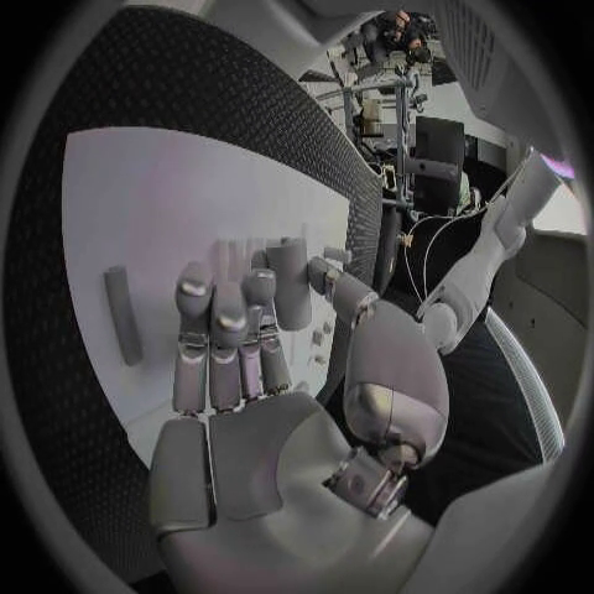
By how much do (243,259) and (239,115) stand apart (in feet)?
0.35

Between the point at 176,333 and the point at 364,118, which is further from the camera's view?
the point at 364,118

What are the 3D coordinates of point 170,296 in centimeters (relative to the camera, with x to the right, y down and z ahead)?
(-9.2, 0.1, 10.3)

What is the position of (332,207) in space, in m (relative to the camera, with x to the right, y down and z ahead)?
(0.064, -0.117, 0.258)

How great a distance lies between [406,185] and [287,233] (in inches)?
46.79

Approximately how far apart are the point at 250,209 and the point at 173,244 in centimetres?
7.2

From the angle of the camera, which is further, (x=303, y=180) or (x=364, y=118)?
(x=364, y=118)

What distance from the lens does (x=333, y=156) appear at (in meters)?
0.23

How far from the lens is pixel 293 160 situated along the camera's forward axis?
17.1cm

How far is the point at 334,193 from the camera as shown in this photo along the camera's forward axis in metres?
0.26

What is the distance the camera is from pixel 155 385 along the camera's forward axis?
0.10 meters

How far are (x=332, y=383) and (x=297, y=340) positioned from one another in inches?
12.91

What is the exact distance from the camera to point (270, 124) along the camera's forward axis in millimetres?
134

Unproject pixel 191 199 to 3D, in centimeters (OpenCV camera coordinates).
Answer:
(-7.5, -5.6, 10.0)

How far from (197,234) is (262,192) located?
0.07 metres

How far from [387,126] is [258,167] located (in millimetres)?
2944

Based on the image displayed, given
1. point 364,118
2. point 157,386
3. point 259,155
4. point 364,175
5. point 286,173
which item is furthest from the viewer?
point 364,118

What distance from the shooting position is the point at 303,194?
19.6 centimetres

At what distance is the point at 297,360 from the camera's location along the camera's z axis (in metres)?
0.27

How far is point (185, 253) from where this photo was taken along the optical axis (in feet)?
0.35

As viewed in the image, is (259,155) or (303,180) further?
(303,180)

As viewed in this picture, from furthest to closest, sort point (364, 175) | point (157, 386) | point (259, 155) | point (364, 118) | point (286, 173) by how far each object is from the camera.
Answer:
point (364, 118), point (364, 175), point (286, 173), point (259, 155), point (157, 386)

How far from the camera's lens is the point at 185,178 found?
0.09 m
